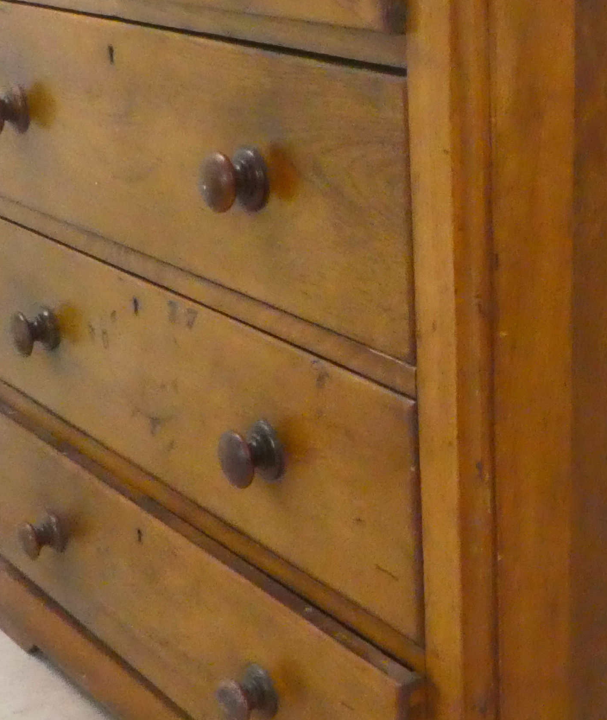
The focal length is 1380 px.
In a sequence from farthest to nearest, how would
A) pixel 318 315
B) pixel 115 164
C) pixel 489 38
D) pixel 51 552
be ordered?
pixel 51 552 → pixel 115 164 → pixel 318 315 → pixel 489 38

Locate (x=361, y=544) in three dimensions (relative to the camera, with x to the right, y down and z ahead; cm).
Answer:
(4, 13, 98)

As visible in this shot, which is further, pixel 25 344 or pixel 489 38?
pixel 25 344

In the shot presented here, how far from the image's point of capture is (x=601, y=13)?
850 mm

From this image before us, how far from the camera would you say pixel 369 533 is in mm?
965

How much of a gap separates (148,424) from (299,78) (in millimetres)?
421

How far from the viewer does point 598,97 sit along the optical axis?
87 centimetres

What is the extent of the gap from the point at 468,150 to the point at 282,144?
18cm

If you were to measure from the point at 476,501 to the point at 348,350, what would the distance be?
143 millimetres

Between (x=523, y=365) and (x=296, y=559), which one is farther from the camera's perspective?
(x=296, y=559)

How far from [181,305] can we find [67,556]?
16.7 inches

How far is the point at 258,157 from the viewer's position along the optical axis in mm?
964

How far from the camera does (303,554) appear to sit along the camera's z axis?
3.43ft

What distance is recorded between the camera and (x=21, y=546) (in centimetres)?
151

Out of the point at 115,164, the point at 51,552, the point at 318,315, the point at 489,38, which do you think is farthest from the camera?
the point at 51,552

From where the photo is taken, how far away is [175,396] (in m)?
1.17

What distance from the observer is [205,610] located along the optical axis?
1.19 m

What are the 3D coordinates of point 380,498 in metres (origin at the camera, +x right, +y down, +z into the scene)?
(0.05, 0.09, 0.94)

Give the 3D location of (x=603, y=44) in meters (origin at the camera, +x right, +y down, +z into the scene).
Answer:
(0.19, -0.20, 0.86)

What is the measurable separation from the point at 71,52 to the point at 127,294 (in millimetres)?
212

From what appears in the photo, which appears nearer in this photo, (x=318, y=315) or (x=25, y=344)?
(x=318, y=315)

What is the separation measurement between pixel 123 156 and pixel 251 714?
1.53 feet

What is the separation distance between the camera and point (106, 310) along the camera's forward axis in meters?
1.25
